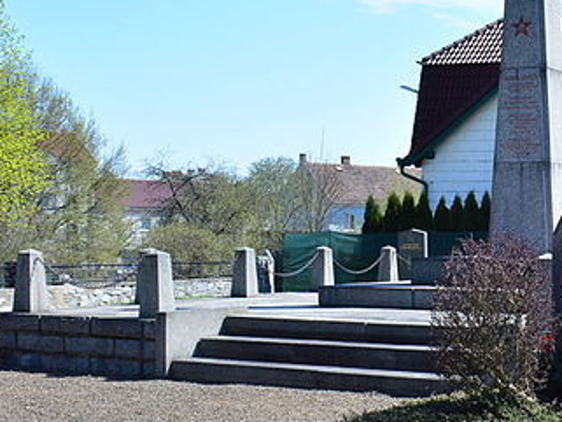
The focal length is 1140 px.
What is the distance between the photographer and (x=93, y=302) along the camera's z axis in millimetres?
24745

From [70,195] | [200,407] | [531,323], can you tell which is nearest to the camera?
[531,323]

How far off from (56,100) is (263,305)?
87.3 feet

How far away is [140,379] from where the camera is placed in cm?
1357

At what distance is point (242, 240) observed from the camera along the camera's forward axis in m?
36.6

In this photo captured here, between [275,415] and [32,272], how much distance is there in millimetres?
5908

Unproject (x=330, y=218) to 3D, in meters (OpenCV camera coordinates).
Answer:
(2.86, 0.40, 66.04)

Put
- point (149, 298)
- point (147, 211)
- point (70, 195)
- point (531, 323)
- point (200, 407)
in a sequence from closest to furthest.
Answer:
1. point (531, 323)
2. point (200, 407)
3. point (149, 298)
4. point (70, 195)
5. point (147, 211)

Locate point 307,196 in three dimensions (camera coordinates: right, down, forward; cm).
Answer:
(119, -62, 5071)

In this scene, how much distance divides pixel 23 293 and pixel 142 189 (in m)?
60.5

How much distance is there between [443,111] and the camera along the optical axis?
1195 inches

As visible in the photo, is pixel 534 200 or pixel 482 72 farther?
pixel 482 72

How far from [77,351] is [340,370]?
12.7 ft

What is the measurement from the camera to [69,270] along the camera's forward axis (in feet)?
90.2

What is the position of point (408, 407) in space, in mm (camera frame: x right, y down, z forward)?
(893, 1374, 7901)

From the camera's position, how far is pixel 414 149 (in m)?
29.0

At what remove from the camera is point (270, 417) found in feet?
34.3

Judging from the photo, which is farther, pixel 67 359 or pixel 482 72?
pixel 482 72

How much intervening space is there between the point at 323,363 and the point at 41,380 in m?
3.44

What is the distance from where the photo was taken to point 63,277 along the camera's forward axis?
83.0 feet

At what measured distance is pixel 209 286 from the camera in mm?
26269

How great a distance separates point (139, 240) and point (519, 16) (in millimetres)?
29194

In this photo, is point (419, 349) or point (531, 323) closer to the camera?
point (531, 323)
